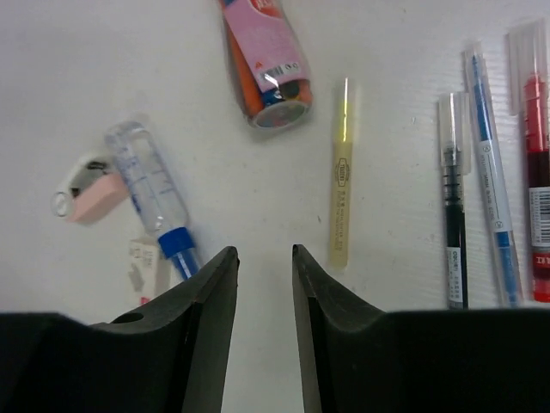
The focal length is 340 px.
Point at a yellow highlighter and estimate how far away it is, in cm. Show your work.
Position in the image: (346, 124)
Opposite edges: (337, 269), (346, 78)
Size in the image = √((346 - 337)² + (269 - 78)²) = 191 px
True size ≈ 12.0 cm
Depth = focal length · true size / size in the image = 340 · 12.0 / 191 = 21.4 cm
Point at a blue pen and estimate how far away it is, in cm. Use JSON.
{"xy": [484, 128], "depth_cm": 17.9}
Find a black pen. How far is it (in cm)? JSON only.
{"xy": [455, 132], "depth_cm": 18.5}
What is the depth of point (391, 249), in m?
0.202
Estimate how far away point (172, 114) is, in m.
0.263
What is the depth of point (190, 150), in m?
0.257
